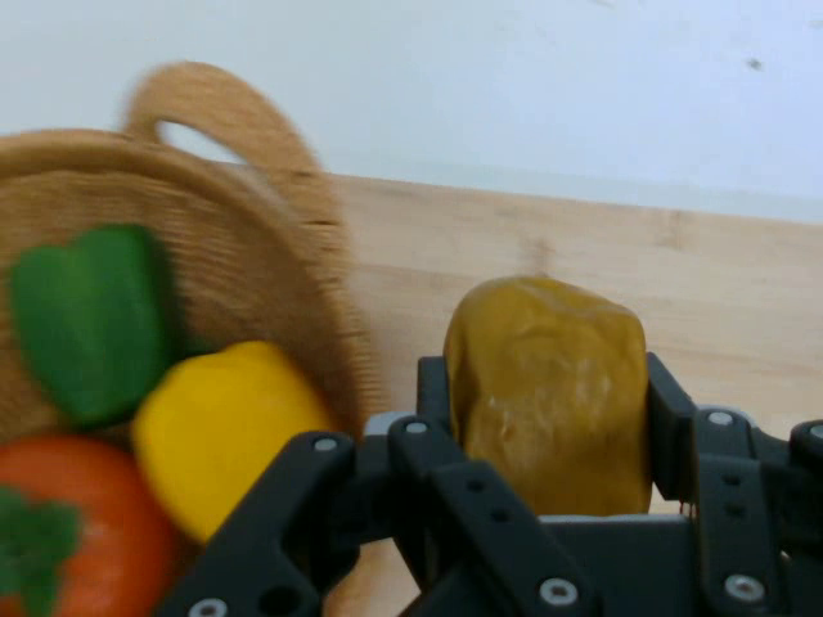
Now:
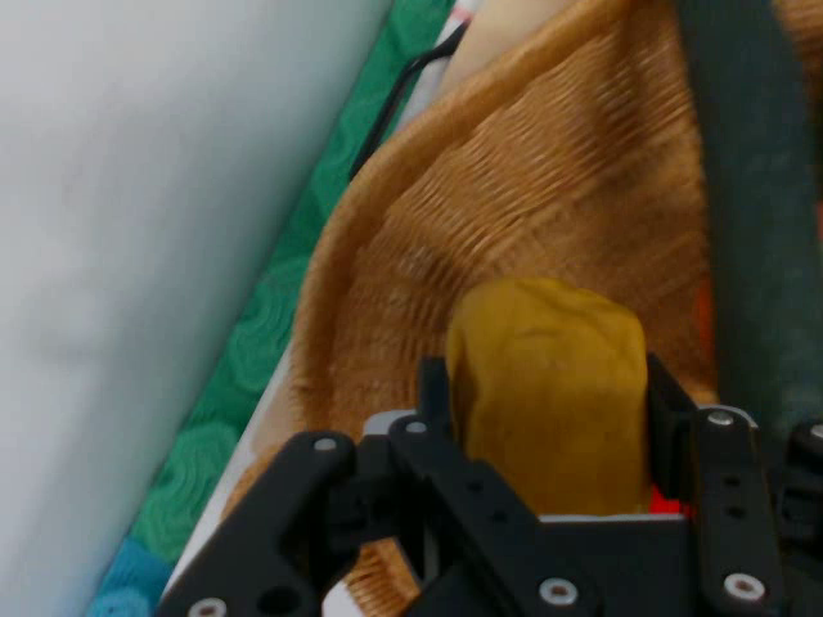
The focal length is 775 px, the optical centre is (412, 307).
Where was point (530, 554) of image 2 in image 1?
on the gripper
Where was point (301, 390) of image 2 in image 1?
out of view
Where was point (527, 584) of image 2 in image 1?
on the gripper
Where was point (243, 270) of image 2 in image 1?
out of view
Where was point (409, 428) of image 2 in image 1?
on the gripper
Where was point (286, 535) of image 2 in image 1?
on the gripper
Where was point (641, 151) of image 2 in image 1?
out of view
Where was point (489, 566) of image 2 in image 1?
on the gripper
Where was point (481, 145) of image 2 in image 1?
out of view
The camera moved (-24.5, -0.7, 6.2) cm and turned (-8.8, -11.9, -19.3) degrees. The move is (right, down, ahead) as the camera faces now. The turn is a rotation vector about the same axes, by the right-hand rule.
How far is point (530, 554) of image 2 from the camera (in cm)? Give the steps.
Match in image 1: it moves with the camera, so can't triangulate
Depth by eye ≈ 10.3 cm
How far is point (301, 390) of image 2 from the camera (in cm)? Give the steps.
Match in image 1: out of view, so can't triangulate
Depth by eye ≈ 29.5 cm
